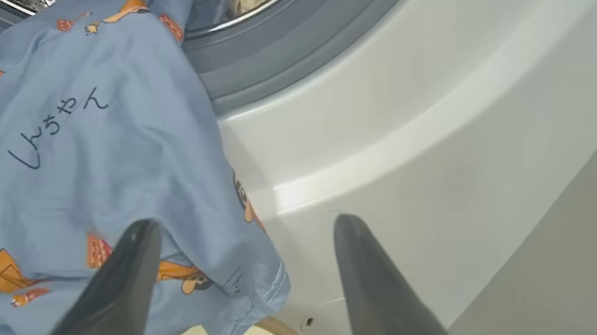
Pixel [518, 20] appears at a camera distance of 21.6 cm.
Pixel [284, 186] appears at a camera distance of 27.6 cm.
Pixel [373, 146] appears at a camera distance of 26.2 cm.
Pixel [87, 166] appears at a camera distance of 19.5 cm.
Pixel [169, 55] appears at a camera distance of 20.7 cm.
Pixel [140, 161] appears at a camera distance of 20.4 cm.
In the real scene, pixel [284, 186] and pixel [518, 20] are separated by 15.3 cm, point to point.
